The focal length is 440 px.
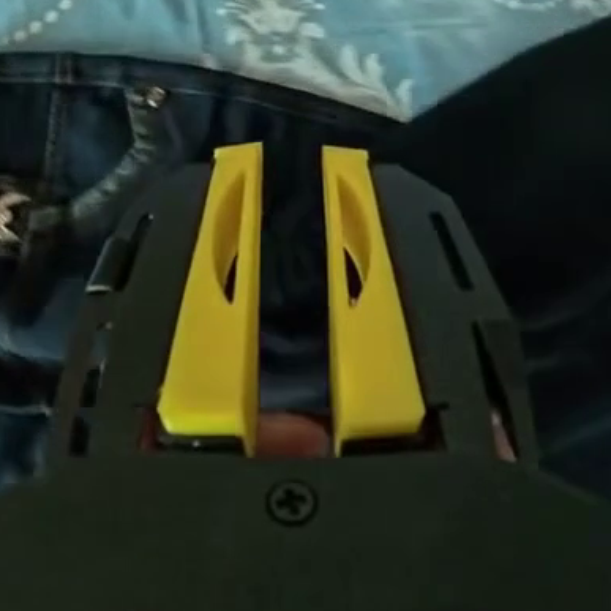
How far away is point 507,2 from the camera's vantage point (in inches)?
12.75

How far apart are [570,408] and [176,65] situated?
421 millimetres

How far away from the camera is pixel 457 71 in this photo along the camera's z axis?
331mm

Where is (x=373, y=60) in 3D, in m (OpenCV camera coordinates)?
(0.059, -0.199, 0.326)

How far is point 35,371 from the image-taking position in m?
0.33

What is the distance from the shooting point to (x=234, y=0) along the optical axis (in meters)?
0.31

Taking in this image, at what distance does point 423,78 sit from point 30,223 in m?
0.35

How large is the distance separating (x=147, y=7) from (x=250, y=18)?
0.311 feet

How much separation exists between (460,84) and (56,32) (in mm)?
369

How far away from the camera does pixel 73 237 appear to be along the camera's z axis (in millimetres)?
324

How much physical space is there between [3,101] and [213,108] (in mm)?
192

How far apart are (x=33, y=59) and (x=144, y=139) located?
13.4 centimetres

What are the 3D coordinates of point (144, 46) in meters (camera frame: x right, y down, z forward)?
(-0.139, -0.211, 0.314)

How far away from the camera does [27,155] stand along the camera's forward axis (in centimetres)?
31.1

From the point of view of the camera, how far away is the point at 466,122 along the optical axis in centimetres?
32.7

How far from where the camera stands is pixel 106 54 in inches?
11.97

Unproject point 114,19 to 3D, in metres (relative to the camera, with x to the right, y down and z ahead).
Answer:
(-0.171, -0.238, 0.308)

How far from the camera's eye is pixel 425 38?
0.33 meters
